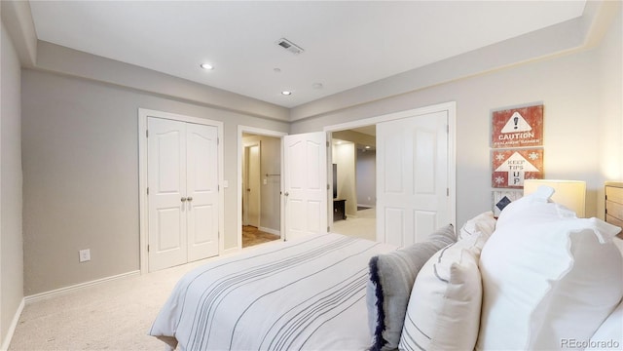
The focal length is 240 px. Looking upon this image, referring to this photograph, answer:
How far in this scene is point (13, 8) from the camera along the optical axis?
160 cm

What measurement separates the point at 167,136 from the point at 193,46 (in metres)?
1.35

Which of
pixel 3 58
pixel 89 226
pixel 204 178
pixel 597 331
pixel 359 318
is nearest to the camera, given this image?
pixel 597 331

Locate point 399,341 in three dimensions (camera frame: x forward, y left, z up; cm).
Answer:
(85, -31, -59)

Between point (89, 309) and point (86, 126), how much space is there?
1.89 meters

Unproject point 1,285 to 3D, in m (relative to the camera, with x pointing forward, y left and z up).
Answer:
(1.61, 2.07, -0.73)

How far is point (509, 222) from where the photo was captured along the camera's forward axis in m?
0.97

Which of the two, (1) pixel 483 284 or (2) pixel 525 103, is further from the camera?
(2) pixel 525 103

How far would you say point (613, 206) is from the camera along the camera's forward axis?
1.42 m

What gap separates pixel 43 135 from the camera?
243 cm

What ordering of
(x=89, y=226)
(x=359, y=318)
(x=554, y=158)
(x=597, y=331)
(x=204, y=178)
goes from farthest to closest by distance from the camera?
(x=204, y=178)
(x=89, y=226)
(x=554, y=158)
(x=359, y=318)
(x=597, y=331)

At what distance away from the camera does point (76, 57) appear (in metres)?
2.52

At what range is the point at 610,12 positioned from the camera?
1636 millimetres

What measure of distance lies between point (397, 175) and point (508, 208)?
6.54ft

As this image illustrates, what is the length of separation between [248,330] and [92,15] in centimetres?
268

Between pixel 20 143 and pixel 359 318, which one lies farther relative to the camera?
pixel 20 143

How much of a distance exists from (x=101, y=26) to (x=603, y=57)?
13.9 ft

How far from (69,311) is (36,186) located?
1.27 m

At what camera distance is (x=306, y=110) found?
4.34m

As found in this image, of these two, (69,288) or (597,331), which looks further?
(69,288)

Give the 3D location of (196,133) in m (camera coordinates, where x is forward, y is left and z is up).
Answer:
(3.50, 1.68, 0.62)

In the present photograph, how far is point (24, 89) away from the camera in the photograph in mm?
2350

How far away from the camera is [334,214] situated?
6.56 meters
